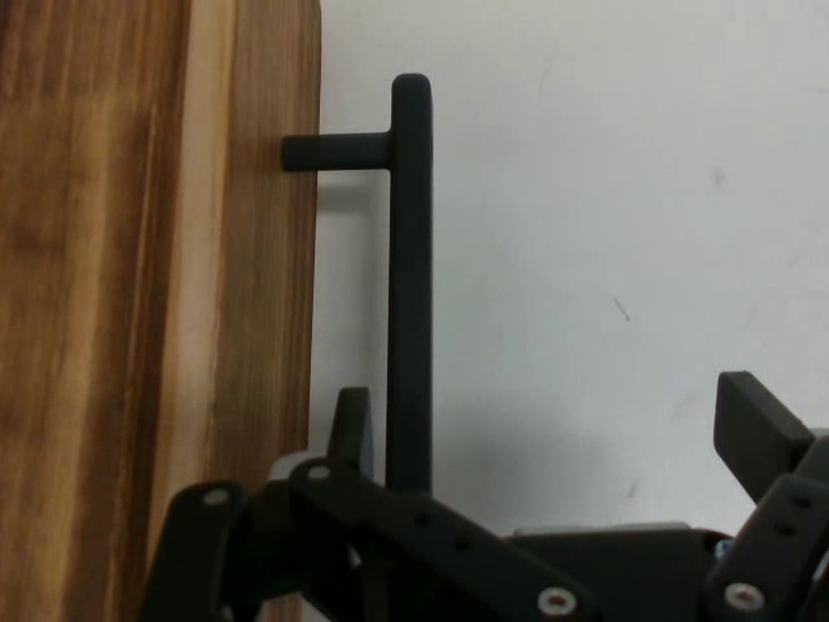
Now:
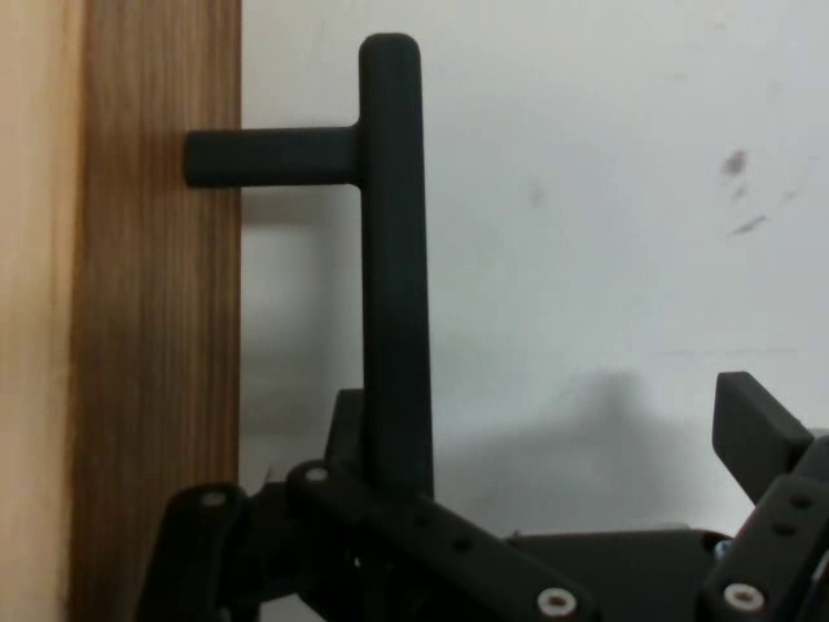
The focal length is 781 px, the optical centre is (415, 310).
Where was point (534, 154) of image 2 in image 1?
[716, 155]
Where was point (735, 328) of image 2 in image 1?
out of view
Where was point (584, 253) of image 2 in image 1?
[758, 227]
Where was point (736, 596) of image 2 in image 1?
on the gripper
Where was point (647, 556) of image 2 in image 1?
on the gripper
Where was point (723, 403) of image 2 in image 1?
on the gripper
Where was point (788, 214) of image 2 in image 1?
out of view
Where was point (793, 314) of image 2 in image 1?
out of view
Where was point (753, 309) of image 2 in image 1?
out of view
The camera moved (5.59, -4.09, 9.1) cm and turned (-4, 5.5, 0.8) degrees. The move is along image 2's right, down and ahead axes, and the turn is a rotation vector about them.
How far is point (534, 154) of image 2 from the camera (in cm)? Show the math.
Match in image 1: (716, 155)
Lens distortion: small
With the camera's turn undone = (716, 155) rotated by (4, -5.5, -0.8) degrees = (634, 100)
Disparity in x = 634 - 534 = 100 px
Pixels from centre = 634 - 415 = 219 px
Depth = (focal length * move right - pixels from centre * move ahead) / disparity = (781 * 5.59 - 219 * 9.1) / 100 = (4365.79 - 1992.9) / 100 = 2372.89 / 100 = 23.7 cm
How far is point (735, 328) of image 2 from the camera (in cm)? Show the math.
Match in image 1: out of view, so can't triangulate
Depth by eye: about 23.4 cm
